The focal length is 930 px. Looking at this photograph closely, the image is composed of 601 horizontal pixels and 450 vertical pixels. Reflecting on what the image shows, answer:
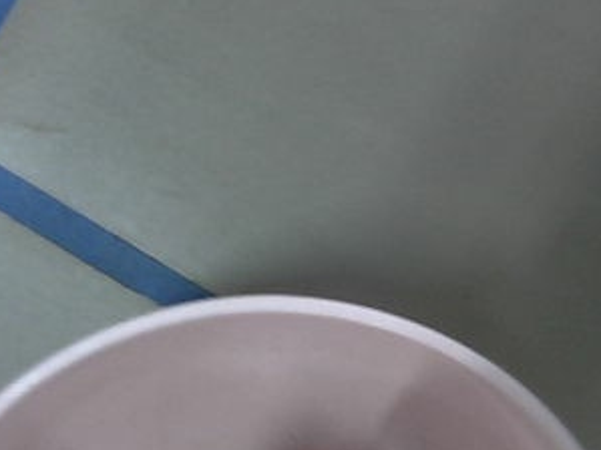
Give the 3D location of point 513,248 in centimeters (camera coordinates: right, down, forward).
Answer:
(5.9, 0.6, 25.6)

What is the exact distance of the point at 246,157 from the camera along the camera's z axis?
25.3 cm

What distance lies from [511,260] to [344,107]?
6.2cm

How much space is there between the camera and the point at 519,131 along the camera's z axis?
25.5cm

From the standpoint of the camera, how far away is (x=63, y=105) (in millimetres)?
251

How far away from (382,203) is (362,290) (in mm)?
24

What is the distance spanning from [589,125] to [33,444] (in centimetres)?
17.0

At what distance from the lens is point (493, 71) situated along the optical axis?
254 mm

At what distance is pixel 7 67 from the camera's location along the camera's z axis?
0.821ft

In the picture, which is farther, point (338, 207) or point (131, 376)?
point (338, 207)

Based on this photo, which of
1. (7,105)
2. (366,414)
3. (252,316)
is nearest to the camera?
(252,316)

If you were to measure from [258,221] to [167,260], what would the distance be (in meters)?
0.027

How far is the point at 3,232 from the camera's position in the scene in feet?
0.824

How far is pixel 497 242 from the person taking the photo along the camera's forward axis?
0.839 ft

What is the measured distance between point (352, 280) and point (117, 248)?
0.210ft

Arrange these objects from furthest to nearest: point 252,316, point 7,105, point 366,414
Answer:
point 7,105 > point 366,414 > point 252,316

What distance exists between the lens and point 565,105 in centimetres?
25.5

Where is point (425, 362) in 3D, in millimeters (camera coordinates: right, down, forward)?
(28, 31, 208)

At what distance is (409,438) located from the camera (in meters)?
0.229

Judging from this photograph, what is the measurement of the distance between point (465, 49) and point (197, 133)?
75 mm

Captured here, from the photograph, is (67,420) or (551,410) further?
(551,410)

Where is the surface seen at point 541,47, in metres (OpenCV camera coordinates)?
(0.065, -0.048, 0.254)

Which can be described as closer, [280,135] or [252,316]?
[252,316]
